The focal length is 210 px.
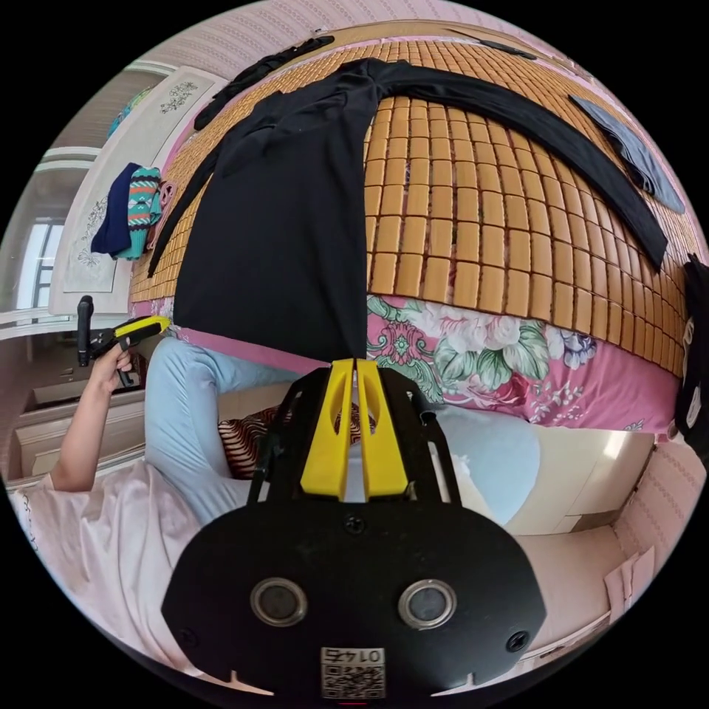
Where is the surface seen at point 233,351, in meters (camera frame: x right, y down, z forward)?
(-0.212, -0.015, 0.324)

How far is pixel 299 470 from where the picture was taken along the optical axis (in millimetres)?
61

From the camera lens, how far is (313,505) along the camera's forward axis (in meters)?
0.047

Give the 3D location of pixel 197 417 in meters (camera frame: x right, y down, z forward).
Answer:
(-0.350, 0.127, 0.370)

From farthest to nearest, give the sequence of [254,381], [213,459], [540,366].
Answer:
1. [254,381]
2. [213,459]
3. [540,366]

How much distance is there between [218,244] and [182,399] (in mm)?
339

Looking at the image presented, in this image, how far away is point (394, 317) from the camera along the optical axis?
185 mm

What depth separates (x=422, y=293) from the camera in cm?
16.9

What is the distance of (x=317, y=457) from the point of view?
6.6 centimetres

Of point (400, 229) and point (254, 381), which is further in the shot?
point (254, 381)

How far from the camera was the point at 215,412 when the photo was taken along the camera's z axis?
16.96 inches

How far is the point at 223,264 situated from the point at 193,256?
0.141 meters

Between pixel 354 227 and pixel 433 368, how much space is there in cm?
15.6

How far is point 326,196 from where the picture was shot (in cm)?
19.1

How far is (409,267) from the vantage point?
17.1 cm

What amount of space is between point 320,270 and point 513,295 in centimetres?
18.7

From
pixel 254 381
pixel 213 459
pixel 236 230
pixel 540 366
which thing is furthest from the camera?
pixel 254 381

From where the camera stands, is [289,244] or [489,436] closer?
[489,436]

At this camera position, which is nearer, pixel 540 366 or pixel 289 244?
pixel 540 366

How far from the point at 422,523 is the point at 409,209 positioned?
22.3 cm

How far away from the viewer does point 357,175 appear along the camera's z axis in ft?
0.557

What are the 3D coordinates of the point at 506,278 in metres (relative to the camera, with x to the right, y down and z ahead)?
(0.126, -0.069, 0.137)

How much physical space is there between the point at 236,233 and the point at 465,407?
388 millimetres
